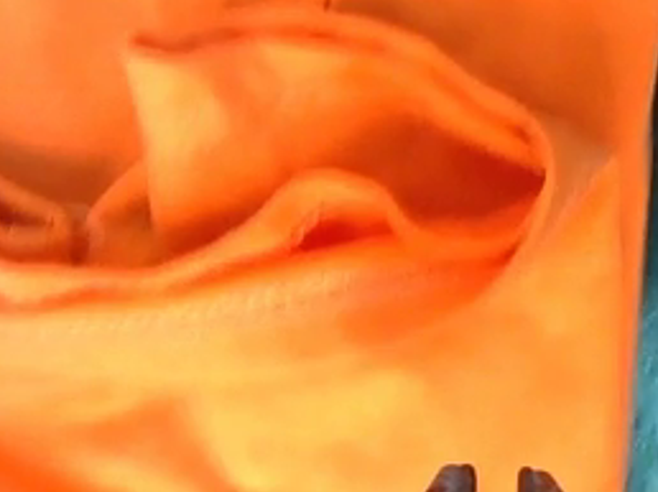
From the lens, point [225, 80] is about 19.2 cm away.
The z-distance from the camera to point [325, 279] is 19.2 cm.
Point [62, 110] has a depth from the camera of 22.0 cm.
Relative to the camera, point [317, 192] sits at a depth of 18.7 cm.
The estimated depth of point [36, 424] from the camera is 24.4 cm.
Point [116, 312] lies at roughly 20.3 cm from the camera.
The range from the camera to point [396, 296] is 19.3 cm.
